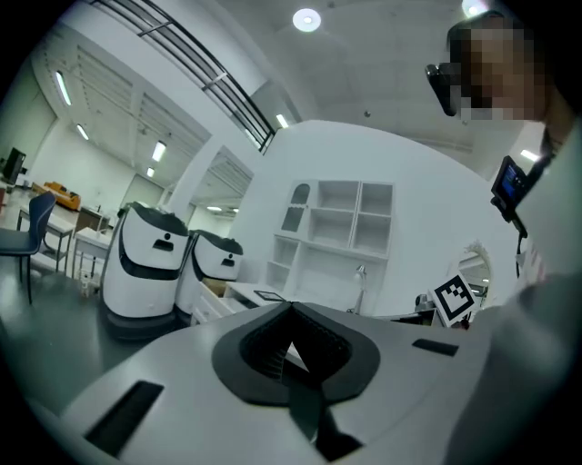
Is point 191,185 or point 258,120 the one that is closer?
point 191,185

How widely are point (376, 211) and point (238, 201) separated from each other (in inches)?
166.79

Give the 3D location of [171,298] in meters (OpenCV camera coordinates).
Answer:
(-1.013, 0.553, 0.893)

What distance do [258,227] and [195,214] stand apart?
18.586 feet

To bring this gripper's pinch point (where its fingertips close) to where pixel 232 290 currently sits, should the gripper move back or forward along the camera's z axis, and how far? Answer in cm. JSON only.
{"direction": "forward", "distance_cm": 84.3}

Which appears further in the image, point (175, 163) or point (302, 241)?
point (175, 163)

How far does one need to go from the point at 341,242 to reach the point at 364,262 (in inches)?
10.46

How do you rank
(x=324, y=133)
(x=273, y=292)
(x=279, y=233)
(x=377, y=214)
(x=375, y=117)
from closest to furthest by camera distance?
(x=377, y=214), (x=273, y=292), (x=279, y=233), (x=324, y=133), (x=375, y=117)

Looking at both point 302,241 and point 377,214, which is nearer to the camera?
point 377,214

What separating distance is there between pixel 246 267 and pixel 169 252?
948 mm

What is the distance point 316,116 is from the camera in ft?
11.812

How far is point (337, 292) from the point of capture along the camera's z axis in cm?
109.2

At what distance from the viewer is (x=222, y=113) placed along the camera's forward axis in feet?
5.041

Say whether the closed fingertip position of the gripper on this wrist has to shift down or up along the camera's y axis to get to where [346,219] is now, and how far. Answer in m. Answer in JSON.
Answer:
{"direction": "up", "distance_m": 0.184}

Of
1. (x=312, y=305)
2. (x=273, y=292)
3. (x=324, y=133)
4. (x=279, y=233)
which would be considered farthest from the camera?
(x=324, y=133)

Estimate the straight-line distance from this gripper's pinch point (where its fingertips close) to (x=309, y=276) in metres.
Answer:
1.216

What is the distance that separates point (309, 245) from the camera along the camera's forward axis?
1218mm

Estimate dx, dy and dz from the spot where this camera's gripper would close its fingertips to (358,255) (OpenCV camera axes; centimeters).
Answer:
(52.4, 11.7, 88.5)

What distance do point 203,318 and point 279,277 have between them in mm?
845

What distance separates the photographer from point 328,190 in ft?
4.423

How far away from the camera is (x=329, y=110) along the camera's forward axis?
340.2 cm

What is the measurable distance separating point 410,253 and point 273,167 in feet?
7.097

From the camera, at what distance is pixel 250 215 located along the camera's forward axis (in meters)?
1.975

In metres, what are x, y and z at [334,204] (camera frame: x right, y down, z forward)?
(0.455, -0.301, 1.367)

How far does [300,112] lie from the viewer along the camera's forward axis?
3.096 meters

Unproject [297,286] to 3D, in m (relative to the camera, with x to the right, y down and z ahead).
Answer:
(0.073, 0.501, 1.250)

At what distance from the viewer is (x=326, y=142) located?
1774 millimetres
